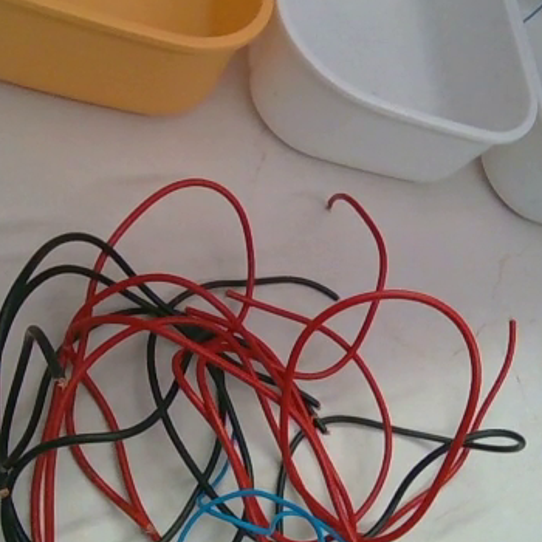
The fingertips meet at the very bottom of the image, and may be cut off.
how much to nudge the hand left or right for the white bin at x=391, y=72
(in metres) 0.079 metres to the right
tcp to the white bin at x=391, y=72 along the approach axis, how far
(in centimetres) 36.0 centimetres
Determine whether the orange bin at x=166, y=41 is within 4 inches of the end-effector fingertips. Nope
